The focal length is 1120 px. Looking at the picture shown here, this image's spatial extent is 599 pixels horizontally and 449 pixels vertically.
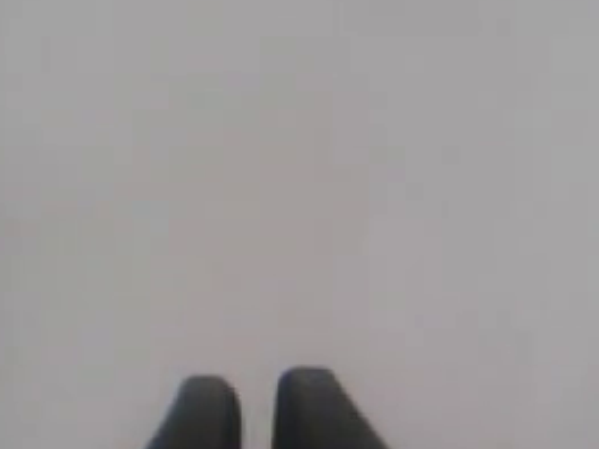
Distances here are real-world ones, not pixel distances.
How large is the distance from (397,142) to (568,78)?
0.442 feet

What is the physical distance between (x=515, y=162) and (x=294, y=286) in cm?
16.8

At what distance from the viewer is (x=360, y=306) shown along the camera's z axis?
0.586 m

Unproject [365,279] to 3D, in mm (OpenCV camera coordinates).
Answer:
(34, 28, 583)

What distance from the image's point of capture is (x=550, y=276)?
67.9cm

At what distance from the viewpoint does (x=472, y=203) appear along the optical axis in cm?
62.6

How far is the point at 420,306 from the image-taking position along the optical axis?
0.616m

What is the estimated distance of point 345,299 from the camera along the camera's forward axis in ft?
1.886

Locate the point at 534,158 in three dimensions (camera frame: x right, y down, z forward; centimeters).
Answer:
(13.4, -3.8, 64.9)

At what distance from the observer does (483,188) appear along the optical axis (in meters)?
0.629

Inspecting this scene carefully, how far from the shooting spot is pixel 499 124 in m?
0.626

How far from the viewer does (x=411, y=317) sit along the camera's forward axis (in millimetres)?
613

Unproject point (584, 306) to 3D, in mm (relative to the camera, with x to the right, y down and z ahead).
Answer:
(176, 51, 704)

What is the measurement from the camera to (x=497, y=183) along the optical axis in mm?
634
